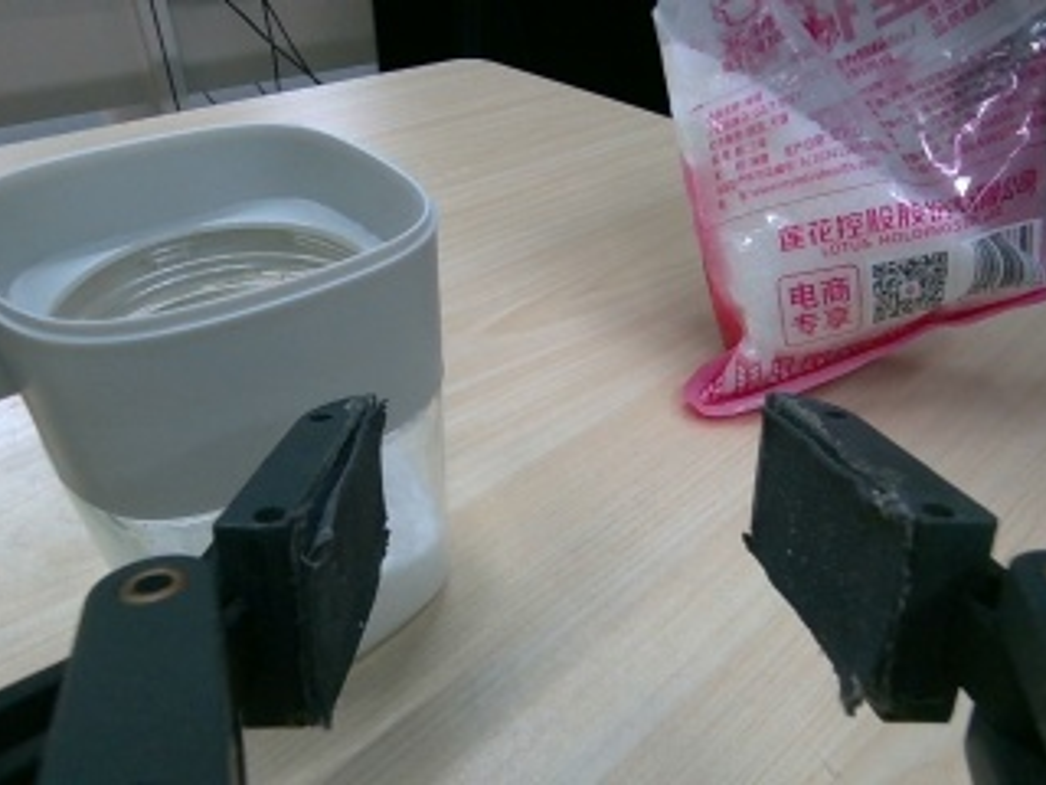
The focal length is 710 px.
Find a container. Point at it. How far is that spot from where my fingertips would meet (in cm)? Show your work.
Where the fingertips would meet: pixel (577, 440), depth ≈ 11.4 cm
Container: pixel (201, 328), depth ≈ 10.1 cm
Forward = object depth - fingertip depth = 10.1 - 11.4 = -1.3 cm
Right of the fingertips ≈ -5.5 cm
Down from the fingertips ≈ -1.7 cm
Distance = √(forward² + right² + down²) = √((-1.3)² + (-5.5)² + (-1.7)²) = 5.9 cm
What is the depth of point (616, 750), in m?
0.159
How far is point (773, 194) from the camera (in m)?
0.252
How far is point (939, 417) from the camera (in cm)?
25.9
